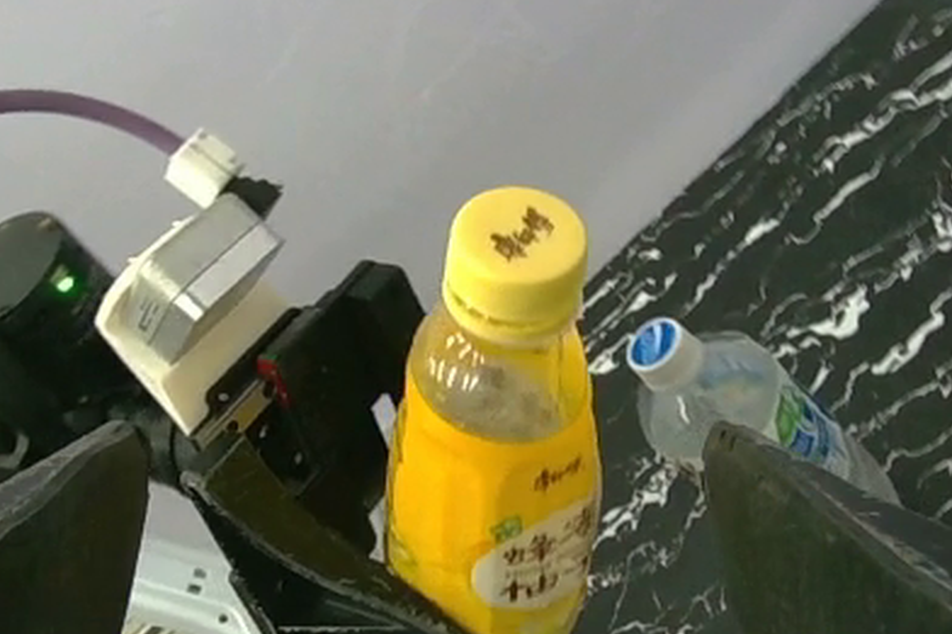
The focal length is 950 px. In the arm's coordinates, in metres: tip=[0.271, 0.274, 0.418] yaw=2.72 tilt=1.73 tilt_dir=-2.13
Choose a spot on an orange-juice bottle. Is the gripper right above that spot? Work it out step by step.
Orange-juice bottle: at (494, 462)
Spot straight below the gripper: below the image
Error right in the image ≈ -0.033 m
Error up in the image ≈ 0.061 m
Image right, in the arm's axes = (cos(yaw), sin(yaw)) = (cos(2.72), sin(2.72)) = (-0.912, 0.409)
Image up, in the arm's axes = (-sin(yaw), cos(yaw)) = (-0.409, -0.912)
Move = error right × image right + error up × image up = -0.033 × (-0.912, 0.409) + 0.061 × (-0.409, -0.912) = (0.005, -0.069) m
Goal = tip + move = (0.271, 0.274) + (0.005, -0.069) = (0.276, 0.205) m
Length of the move = √(0.005² + (-0.069)²) = 0.069 m
Lined up (within 0.02 m)? 0.069 ≥ 0.02, so no
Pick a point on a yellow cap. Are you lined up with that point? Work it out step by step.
Yellow cap: at (516, 265)
Spot straight below the gripper: below the image
Error right in the image ≈ 0.010 m
Error up in the image ≈ 0.058 m
Image right, in the arm's axes = (cos(yaw), sin(yaw)) = (cos(2.72), sin(2.72)) = (-0.912, 0.409)
Image up, in the arm's axes = (-sin(yaw), cos(yaw)) = (-0.409, -0.912)
Move = error right × image right + error up × image up = 0.010 × (-0.912, 0.409) + 0.058 × (-0.409, -0.912) = (-0.033, -0.049) m
Goal = tip + move = (0.271, 0.274) + (-0.033, -0.049) = (0.238, 0.225) m
Length of the move = √((-0.033)² + (-0.049)²) = 0.059 m
Lined up (within 0.02 m)? 0.059 ≥ 0.02, so no
